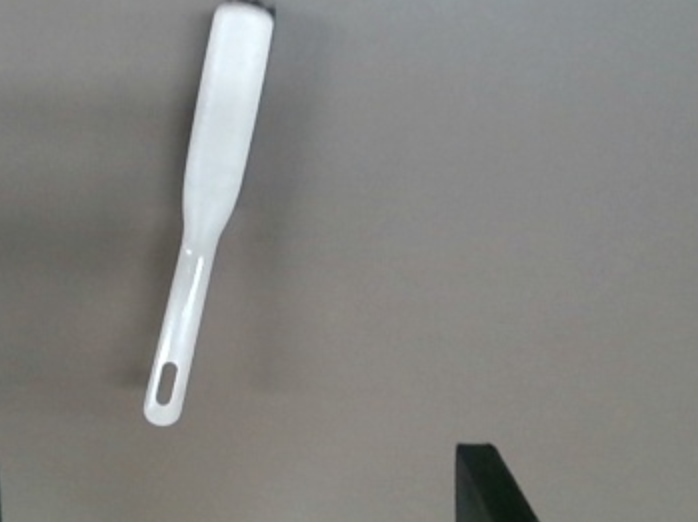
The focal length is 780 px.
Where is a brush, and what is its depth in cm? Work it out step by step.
Location: (225, 145)
Endpoints: (163, 424), (247, 2)
Size in the image = sqrt((247 - 163)^2 + (424 - 2)^2) = 430 px
Real size: about 28.0 cm
Depth = focal length * real size / size in the image = 780 * 28.0 / 430 = 50.8 cm
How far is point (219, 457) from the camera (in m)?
0.604
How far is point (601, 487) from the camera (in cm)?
60.4
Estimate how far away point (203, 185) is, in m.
0.514
